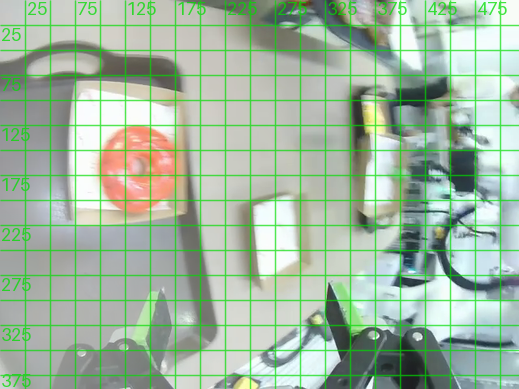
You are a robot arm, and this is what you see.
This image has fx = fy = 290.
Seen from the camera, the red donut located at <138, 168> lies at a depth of 12 in.
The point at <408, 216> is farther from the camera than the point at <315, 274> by 64 in.
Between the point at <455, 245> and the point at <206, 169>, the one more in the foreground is the point at <206, 169>.
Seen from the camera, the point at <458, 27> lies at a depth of 120 in.
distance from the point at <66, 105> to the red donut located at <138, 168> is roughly 4 in
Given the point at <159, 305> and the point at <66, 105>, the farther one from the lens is the point at <66, 105>.
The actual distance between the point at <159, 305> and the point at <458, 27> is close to 196 in.
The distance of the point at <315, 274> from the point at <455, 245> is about 100 in.
